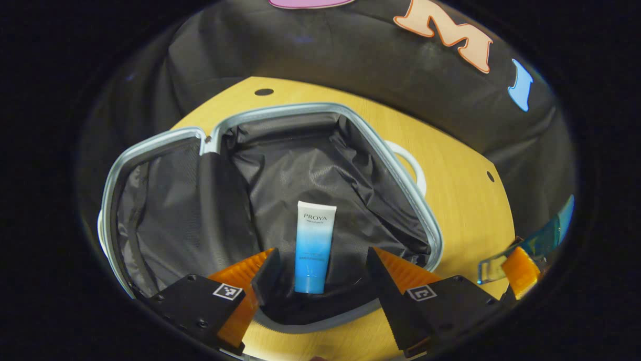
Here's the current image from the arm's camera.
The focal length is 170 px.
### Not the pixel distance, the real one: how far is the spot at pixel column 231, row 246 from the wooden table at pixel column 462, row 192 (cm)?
approx 47.6 centimeters

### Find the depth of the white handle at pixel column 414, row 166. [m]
About 0.315 meters.

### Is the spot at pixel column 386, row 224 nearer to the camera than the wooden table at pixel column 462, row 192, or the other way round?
the spot at pixel column 386, row 224

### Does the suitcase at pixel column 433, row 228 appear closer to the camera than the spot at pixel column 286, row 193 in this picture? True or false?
true

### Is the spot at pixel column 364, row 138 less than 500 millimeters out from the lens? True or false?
true

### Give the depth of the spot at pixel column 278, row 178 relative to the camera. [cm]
Roughly 22.9 centimeters from the viewpoint.

